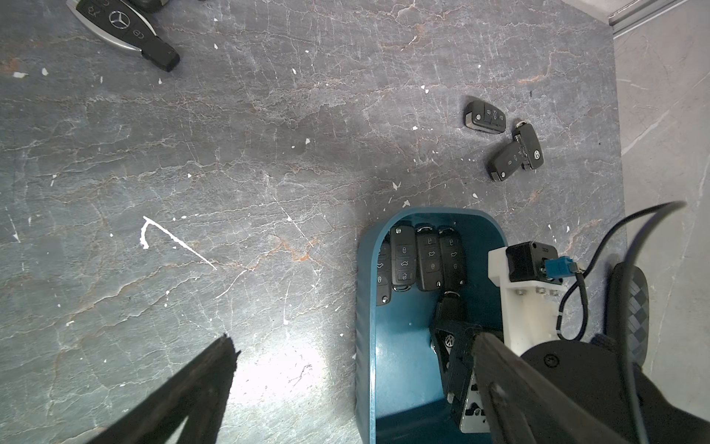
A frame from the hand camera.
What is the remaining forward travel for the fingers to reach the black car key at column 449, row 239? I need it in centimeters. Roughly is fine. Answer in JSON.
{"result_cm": 19}
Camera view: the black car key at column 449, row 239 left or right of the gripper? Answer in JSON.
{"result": "right"}
